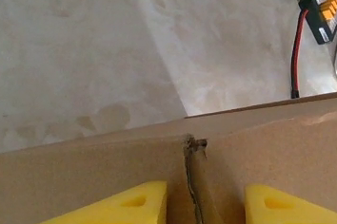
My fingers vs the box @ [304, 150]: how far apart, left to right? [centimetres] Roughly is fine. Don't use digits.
three centimetres right
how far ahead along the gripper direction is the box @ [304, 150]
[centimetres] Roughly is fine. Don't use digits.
three centimetres
